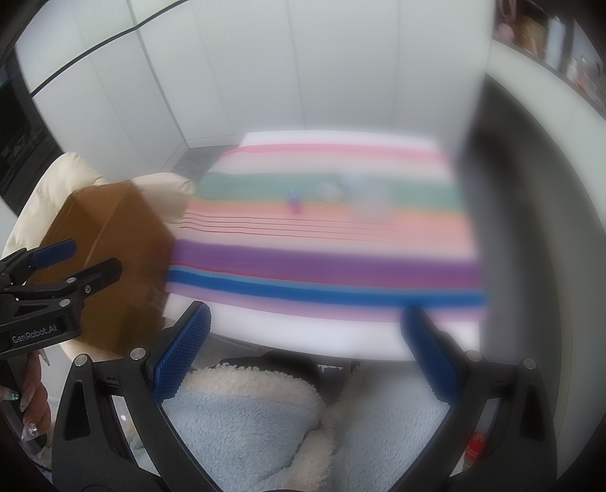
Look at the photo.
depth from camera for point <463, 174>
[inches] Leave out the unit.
41.8
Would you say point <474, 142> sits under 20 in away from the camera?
Nope
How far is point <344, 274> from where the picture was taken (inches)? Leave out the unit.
14.4
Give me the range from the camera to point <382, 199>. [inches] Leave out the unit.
16.5
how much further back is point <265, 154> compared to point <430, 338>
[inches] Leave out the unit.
18.9
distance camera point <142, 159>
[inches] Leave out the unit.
43.0
